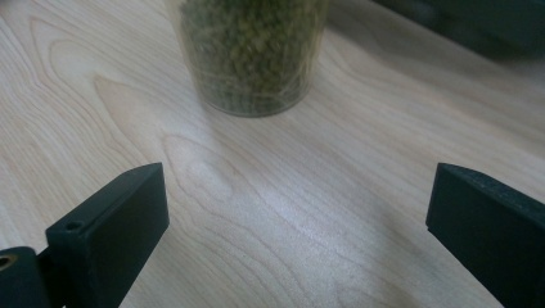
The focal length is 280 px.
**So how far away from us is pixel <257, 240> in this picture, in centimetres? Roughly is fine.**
11 centimetres

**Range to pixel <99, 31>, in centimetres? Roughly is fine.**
17 centimetres

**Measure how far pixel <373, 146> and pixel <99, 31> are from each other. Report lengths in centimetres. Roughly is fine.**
17 centimetres

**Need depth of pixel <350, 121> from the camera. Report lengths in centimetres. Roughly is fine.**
14 centimetres

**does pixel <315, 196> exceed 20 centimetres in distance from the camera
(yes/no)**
no

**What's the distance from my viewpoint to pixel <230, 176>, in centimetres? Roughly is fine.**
12 centimetres

